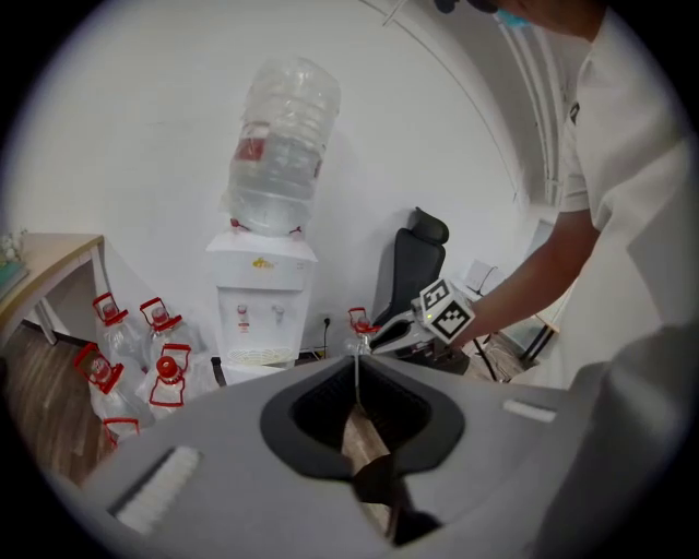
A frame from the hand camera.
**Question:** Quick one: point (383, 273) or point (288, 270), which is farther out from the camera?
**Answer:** point (383, 273)

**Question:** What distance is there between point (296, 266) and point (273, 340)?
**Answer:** 31.6 cm

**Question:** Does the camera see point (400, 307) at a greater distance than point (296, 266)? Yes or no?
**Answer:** yes

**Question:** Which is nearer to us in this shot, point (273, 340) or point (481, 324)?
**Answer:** point (481, 324)

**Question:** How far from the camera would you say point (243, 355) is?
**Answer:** 50.0 cm

